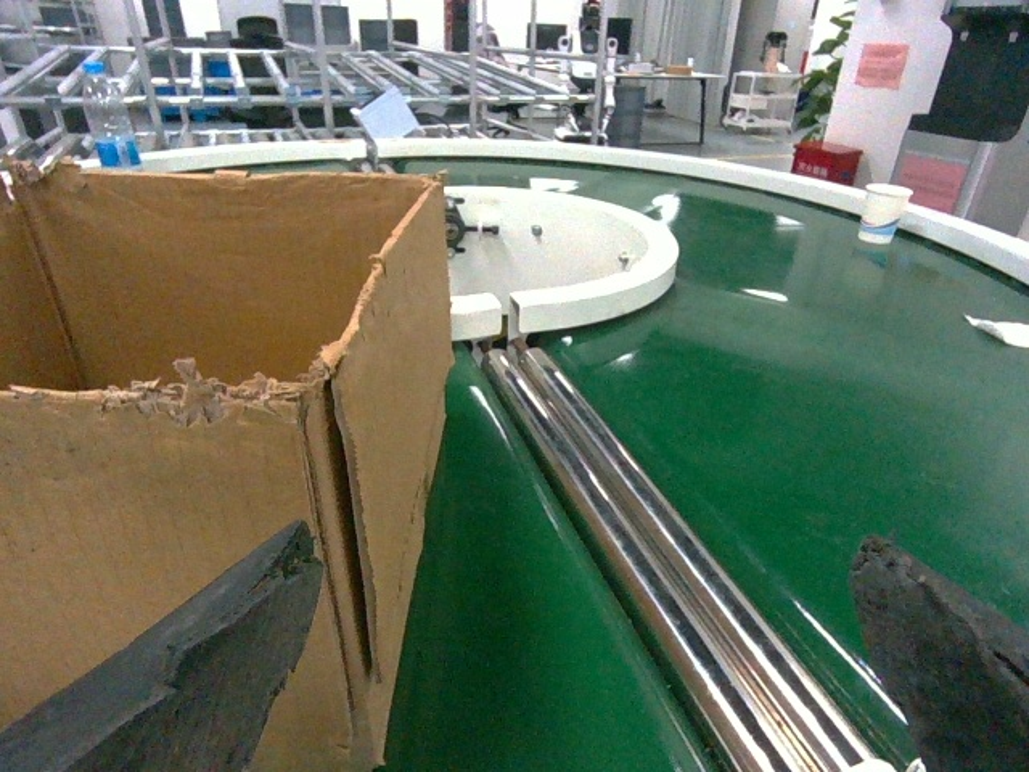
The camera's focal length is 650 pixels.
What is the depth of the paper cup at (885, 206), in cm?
108.7
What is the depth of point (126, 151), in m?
1.126
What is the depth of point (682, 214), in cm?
122.9
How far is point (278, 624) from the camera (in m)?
0.086
